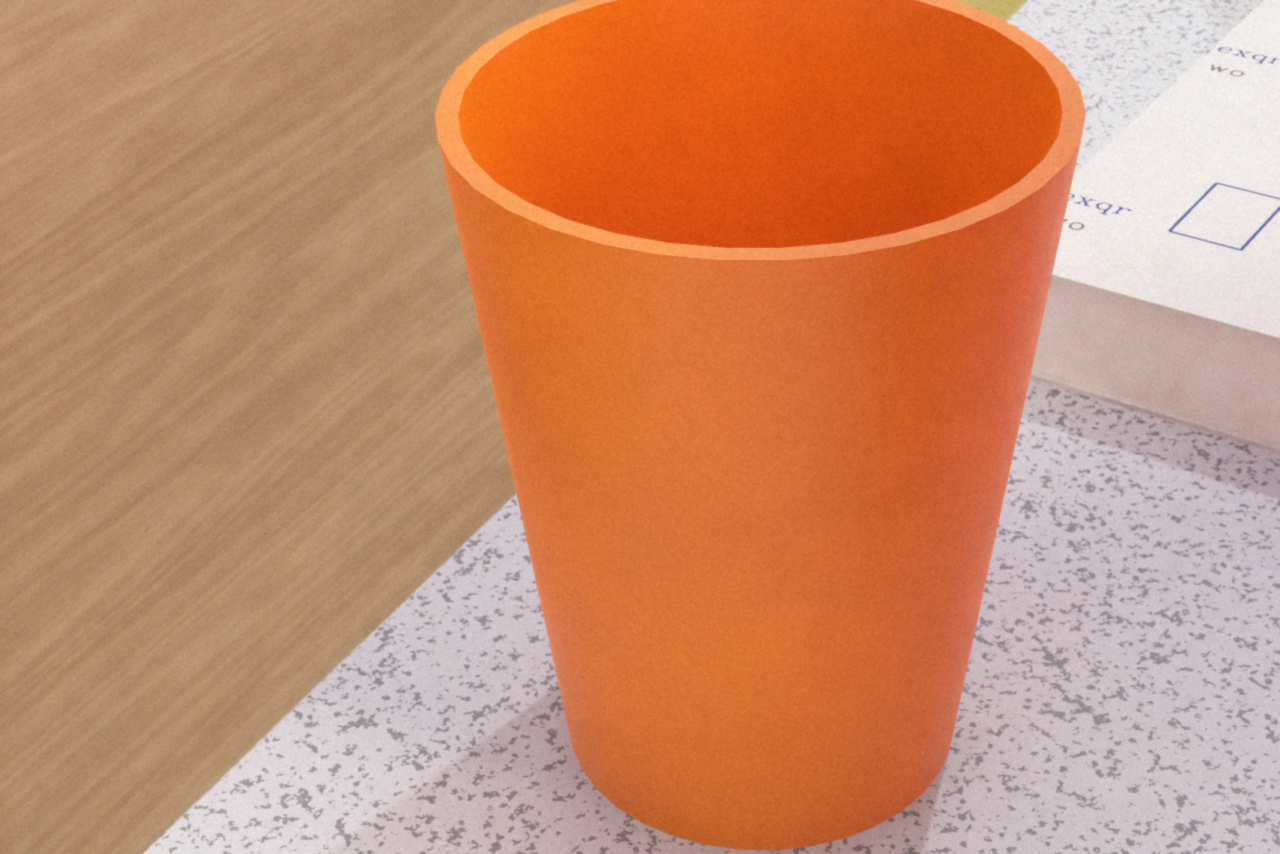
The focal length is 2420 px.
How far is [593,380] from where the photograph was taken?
30.5cm

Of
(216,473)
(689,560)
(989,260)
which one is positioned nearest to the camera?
(989,260)

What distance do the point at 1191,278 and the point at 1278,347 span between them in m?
0.02

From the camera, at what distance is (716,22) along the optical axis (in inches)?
14.00

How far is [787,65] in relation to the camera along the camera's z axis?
0.36 metres

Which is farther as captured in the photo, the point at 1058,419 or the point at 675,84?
the point at 1058,419

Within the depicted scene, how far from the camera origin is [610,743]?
35.2 cm

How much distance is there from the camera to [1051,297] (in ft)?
1.47

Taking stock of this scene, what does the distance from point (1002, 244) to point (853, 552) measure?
0.05 m

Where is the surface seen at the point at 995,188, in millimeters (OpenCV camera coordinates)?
(51, -34, 343)

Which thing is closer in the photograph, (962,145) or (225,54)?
(962,145)

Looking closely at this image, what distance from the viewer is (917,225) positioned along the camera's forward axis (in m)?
0.36

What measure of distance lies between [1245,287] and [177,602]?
1.311 feet

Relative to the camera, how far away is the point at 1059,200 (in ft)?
1.00

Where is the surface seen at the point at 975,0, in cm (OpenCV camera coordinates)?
(33.0, -42.0, 237.6)

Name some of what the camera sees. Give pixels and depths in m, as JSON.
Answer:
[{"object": "cup", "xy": [760, 395], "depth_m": 0.298}]

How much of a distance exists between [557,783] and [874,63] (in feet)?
0.39

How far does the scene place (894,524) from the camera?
12.47 inches
